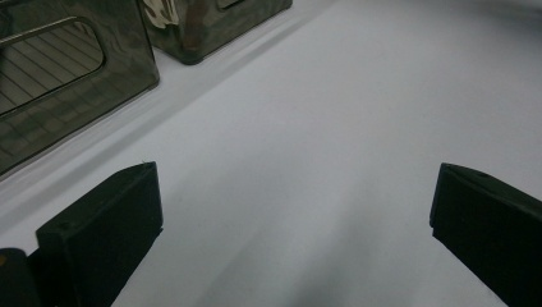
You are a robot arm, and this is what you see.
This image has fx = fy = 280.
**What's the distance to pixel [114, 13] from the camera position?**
Approx. 6.0 inches.

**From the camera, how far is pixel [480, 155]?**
Approx. 7.2 inches.

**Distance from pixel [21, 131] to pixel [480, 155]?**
Approx. 10.8 inches.

